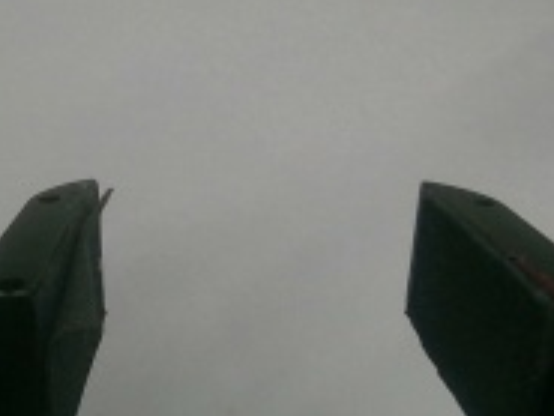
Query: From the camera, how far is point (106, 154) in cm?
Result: ~19.8 cm
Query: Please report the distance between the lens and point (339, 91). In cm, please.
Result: ~23.4 cm
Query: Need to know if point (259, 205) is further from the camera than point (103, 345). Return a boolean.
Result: true
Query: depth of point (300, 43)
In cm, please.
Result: ~24.3 cm
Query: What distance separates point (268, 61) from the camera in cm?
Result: ~23.5 cm
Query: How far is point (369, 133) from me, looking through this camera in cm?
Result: ~22.5 cm
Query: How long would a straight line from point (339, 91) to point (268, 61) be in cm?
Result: ~2.8 cm
